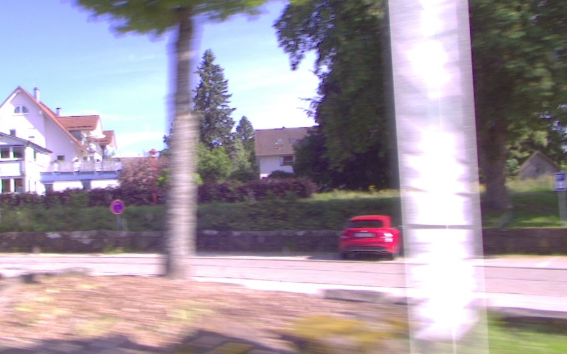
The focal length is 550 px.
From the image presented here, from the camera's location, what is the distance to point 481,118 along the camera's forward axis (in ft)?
78.5

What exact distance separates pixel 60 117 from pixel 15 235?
4333cm

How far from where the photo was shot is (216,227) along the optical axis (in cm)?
2527

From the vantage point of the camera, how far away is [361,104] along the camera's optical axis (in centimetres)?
2461

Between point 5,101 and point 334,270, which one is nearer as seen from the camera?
point 334,270

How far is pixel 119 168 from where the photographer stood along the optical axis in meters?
45.2

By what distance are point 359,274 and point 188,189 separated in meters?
8.83

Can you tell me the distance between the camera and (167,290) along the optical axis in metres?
4.82

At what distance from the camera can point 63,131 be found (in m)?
59.3

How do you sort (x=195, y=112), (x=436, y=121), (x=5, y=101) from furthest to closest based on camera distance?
(x=5, y=101), (x=195, y=112), (x=436, y=121)

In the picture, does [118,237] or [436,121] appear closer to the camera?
[436,121]

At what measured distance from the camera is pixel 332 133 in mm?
27066

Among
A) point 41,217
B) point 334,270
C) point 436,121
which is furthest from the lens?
point 41,217

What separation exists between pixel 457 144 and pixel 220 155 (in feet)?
220

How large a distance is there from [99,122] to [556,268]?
5787 cm

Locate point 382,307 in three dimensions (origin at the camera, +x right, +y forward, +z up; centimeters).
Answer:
(84, 488, -110)

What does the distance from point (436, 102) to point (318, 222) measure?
72.5 feet

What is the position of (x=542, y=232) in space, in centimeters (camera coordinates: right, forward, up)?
(905, 2079, -194)

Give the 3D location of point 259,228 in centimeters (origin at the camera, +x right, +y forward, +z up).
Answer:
(-111, 2467, -225)

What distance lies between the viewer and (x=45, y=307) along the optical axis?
4454mm

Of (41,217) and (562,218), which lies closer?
(562,218)

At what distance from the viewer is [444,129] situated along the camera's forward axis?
2982 mm

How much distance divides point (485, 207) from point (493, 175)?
1332mm
